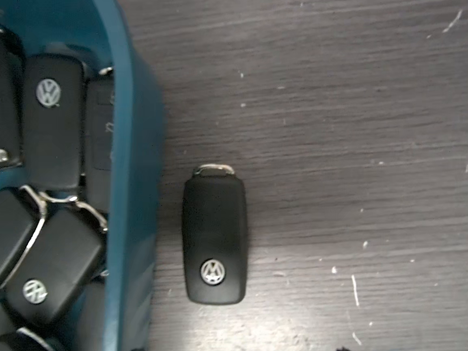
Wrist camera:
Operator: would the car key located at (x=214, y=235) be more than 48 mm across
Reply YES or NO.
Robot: NO
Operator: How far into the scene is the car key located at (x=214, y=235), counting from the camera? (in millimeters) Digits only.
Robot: 139
